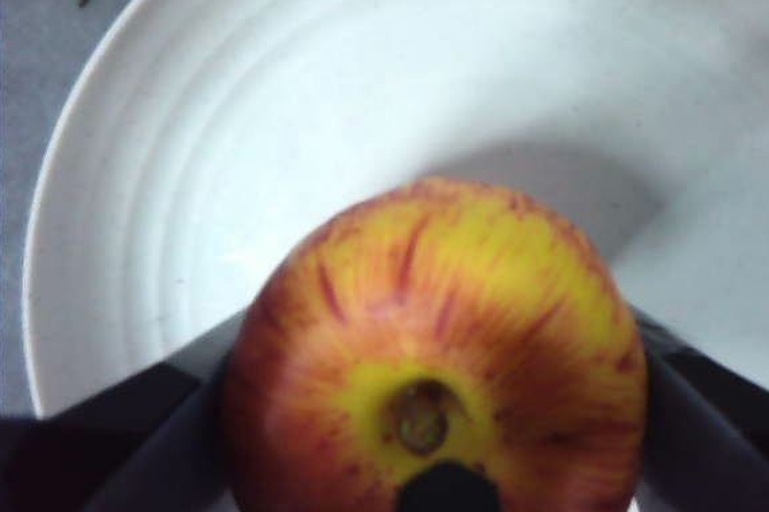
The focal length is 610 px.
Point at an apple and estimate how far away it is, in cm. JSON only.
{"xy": [447, 322], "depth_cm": 7.9}
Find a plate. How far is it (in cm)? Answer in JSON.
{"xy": [621, 43], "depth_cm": 13.4}
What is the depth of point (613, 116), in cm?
13.6
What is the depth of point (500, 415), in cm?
8.0
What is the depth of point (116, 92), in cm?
13.0
